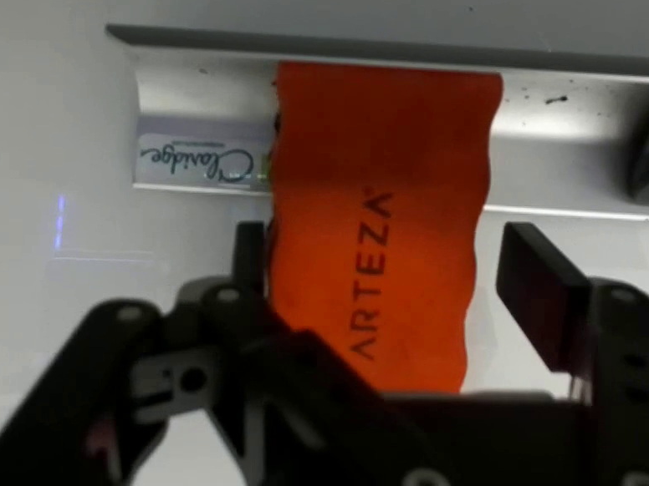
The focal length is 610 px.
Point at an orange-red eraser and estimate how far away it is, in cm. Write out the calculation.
Pixel: (380, 136)
Edge pixels: (270, 221), (474, 234)
Span in pixels = √((474 - 270)² + (234 - 221)²) = 204 px
Physical span ≈ 5.1 cm
Distance = focal length · physical span / span in pixels = 610 · 5.1 / 204 = 15.2 cm
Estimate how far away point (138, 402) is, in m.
0.112
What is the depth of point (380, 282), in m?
0.154
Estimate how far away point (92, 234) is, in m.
0.217
